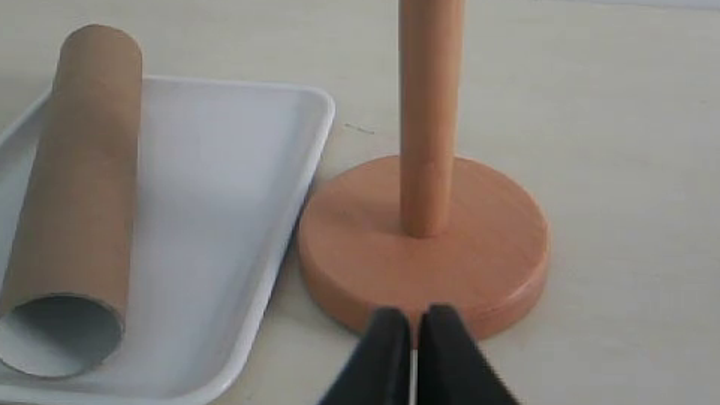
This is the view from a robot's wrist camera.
> Would the tube make it through a 30 mm-wide passage? (yes/no)
no
> distance camera the tray
Measure in millimetres. Leave out the unit.
416
